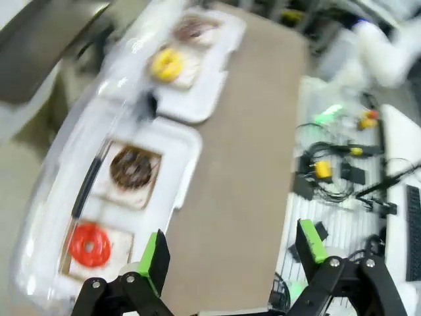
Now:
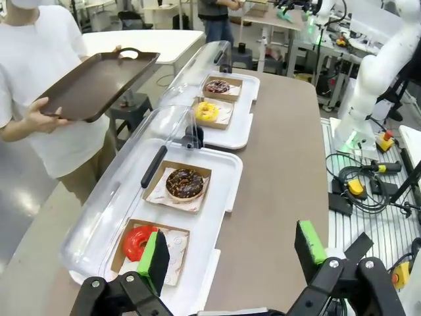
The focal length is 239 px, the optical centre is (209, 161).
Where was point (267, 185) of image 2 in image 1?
[226, 172]
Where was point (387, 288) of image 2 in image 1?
on the gripper
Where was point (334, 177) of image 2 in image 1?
[302, 152]
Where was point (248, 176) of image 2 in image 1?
[205, 159]
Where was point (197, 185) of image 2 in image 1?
[145, 172]
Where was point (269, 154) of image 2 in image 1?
[235, 130]
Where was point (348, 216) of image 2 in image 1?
[308, 202]
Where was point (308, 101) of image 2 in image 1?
[293, 60]
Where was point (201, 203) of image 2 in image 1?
[148, 194]
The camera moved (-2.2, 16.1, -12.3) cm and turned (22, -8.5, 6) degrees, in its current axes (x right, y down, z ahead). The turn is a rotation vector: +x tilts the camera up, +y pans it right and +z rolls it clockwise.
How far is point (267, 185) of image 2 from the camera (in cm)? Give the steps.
Match in image 1: (226, 172)
Lens distortion: small
Without the rotation = (226, 172) rotated by (-22, 8.5, -6) degrees = (273, 268)
Disparity in y = 268 − 185 = 83 px
Pixels from centre = 268 − 161 = 107 px
Depth = (focal length × move down − pixels from centre × move ahead) / disparity = (239 × 16.1 − 107 × (-12.3)) / 83 = (3847.9 − (-1316.1)) / 83 = 5164 / 83 = 62.2 cm
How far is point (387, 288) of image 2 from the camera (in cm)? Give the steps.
Match in image 1: it moves with the camera, so can't triangulate
Depth by eye ≈ 6.3 cm
